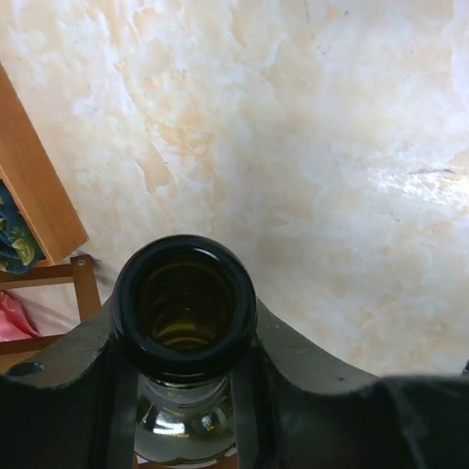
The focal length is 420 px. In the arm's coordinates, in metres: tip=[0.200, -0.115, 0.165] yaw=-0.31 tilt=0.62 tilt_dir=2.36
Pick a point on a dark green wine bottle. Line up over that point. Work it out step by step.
Dark green wine bottle: pixel (185, 307)
Going straight down, the gripper lands at: (321, 146)
Gap right in the image ≈ 0.016 m (measured in the arm's xy plane; from this camera angle, the point appears left of the landing spot)
Gap up in the image ≈ 0.022 m (measured in the arm's xy plane; from this camera angle, the point appears below the landing spot)
Image right, in the arm's axes = (cos(yaw), sin(yaw)) = (cos(-0.31), sin(-0.31)) = (0.952, -0.305)
Image up, in the arm's axes = (-sin(yaw), cos(yaw)) = (0.305, 0.952)
Move = gap right × image right + gap up × image up = 0.016 × (0.952, -0.305) + 0.022 × (0.305, 0.952) = (0.022, 0.016) m
New position = tip + move = (0.200, -0.115) + (0.022, 0.016) = (0.222, -0.099) m
Distance to move = √(0.022² + 0.016²) = 0.027 m
Lined up already (within 0.02 m)? 0.027 ≥ 0.02, so no
